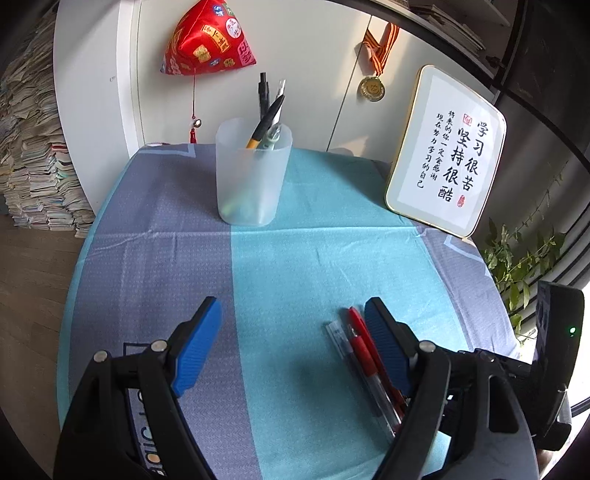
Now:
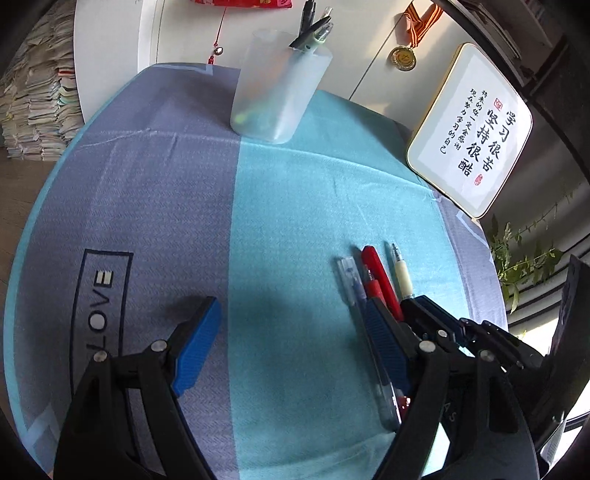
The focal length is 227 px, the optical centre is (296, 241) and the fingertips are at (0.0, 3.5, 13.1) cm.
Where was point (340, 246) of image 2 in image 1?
[327, 311]
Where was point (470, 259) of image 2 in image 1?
[462, 282]
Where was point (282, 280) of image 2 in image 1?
[281, 349]
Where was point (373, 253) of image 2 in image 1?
[355, 313]
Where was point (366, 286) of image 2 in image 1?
[352, 342]
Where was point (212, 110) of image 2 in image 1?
[201, 200]
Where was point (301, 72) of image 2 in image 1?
[268, 164]
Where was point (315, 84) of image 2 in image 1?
[282, 169]
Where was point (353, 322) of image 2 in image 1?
[344, 372]
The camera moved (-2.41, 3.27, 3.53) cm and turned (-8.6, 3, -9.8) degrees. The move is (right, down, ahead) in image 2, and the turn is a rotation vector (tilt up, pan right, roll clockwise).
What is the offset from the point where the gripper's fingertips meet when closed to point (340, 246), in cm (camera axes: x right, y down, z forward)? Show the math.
Same point in image 1: (327, 311)
Lens distortion: small
With the camera's turn undone = (327, 311) rotated by (8.6, -3, 9.8) degrees = (305, 278)
Parallax in x = 305 - 340 = -35 px
Pixels from centre = 305 - 296 = 9 px
Depth = (focal length * move right - pixels from centre * move ahead) / parallax = (227 * (-2.41) - 9 * 3.53) / (-35) = (-547.07 - 31.77) / (-35) = -578.84 / (-35) = 16.5 cm
Right of the camera = (x - centre x) * depth / focal length = (340 - 296) * 16.5 / 227 = 3.2 cm
Down from the camera = (y - centre y) * depth / focal length = (246 - 241) * 16.5 / 227 = 0.4 cm
Offset = (right, down, depth) - fingertips = (3.2, 0.4, 16.5) - (0.0, 3.5, 13.1) = (3.2, -3.1, 3.4) cm
Would closing now pinch that exact spot? no
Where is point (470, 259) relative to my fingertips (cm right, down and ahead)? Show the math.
Same point in image 1: (462, 282)
Lens distortion: too large to triangulate
Depth by eye ≈ 24.1 cm
Right of the camera ≈ 23.8 cm
Down from the camera ≈ 2.5 cm
Offset = (right, down, depth) - fingertips = (23.8, 2.5, 24.1) - (0.0, 3.5, 13.1) = (23.8, -1.0, 11.0) cm
Would closing now pinch that exact spot? no
